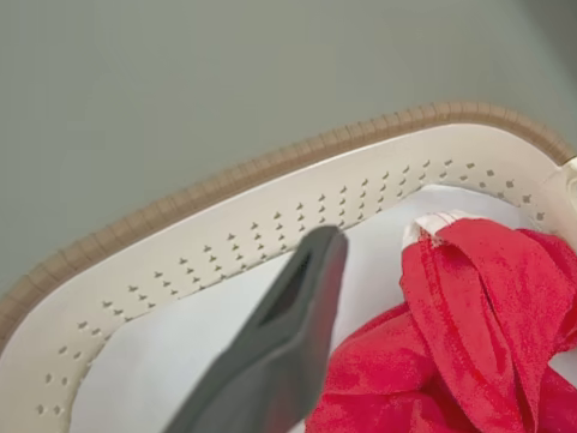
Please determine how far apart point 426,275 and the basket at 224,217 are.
Around 10 cm.
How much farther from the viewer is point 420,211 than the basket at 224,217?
Around 7 cm.
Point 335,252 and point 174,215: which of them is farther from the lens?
Point 174,215.
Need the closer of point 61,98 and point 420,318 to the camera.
Point 420,318.
